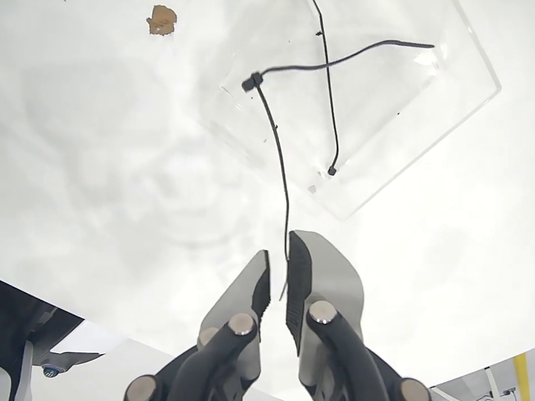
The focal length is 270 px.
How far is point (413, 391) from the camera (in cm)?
6.7
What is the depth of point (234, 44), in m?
0.130
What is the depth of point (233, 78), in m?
0.139
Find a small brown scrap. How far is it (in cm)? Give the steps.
Position in the image: (163, 22)
Opposite edges: (146, 18), (176, 22)
Size in pixels = sqrt((176 - 146)^2 + (22 - 18)^2) = 30 px
Real size ≈ 1.3 cm
Distance from the camera = focal length * real size / size in pixels = 270 * 1.3 / 30 = 11.7 cm
